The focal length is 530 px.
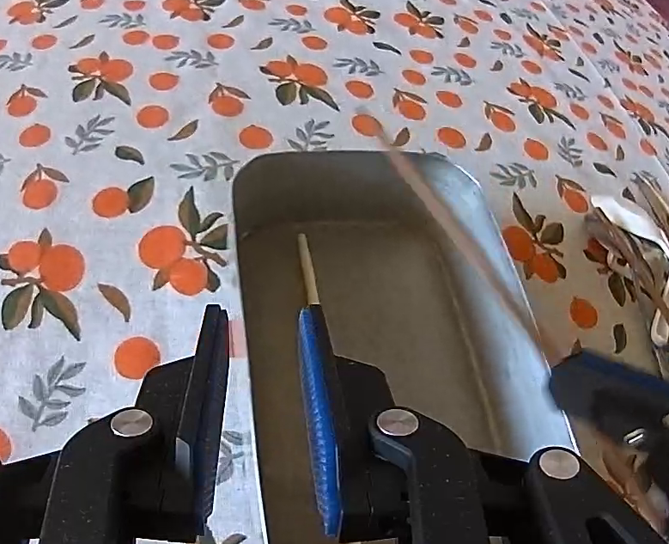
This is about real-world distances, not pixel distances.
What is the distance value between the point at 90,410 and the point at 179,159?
155 mm

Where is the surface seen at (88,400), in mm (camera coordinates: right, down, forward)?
(-105, 59, 208)

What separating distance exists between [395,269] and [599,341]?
0.437 ft

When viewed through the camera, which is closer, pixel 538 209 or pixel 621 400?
pixel 621 400

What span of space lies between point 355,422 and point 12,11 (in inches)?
17.48

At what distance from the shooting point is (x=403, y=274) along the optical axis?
279 mm

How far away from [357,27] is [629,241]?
0.276 metres

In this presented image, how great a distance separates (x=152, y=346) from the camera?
0.230 m

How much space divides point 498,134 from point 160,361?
281 millimetres

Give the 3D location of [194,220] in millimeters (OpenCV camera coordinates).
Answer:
(-74, -27, 272)

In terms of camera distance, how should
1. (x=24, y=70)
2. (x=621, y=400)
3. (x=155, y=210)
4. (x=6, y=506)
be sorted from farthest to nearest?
(x=24, y=70)
(x=155, y=210)
(x=621, y=400)
(x=6, y=506)

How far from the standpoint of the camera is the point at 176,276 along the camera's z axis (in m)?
0.251

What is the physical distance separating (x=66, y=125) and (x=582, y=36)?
0.535 meters

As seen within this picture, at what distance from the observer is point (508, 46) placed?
0.449 m

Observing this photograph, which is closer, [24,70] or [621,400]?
[621,400]

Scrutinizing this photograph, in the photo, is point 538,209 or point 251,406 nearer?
point 251,406

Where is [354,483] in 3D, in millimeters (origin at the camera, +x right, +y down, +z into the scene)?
(4, 33, 78)

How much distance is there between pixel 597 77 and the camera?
46.0 centimetres

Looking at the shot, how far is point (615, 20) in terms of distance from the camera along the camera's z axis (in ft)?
1.888

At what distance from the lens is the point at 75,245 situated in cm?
24.7

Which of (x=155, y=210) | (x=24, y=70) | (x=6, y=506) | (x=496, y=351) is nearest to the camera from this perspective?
(x=6, y=506)

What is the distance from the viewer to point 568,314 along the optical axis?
0.289 meters

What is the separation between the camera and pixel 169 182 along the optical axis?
282 mm
